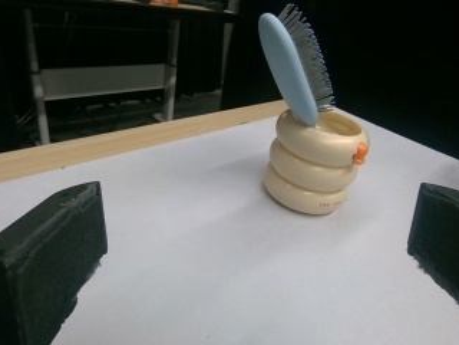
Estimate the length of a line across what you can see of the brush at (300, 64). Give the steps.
Actual size ≈ 4.6 cm
Edges: (274, 75), (322, 56)
Size in pixels = √((322 − 274)² + (75 − 56)²) = 52 px
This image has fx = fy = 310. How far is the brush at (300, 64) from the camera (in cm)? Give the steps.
Distance from the camera = focal length × actual size / size in pixels = 310 × 4.6 / 52 = 27.4 cm
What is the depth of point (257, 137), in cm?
52.1
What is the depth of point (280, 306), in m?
0.25
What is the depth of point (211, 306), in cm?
23.9
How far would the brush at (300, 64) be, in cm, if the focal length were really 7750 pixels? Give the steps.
Distance from the camera = focal length × actual size / size in pixels = 7750 × 4.6 / 52 = 685.6 cm
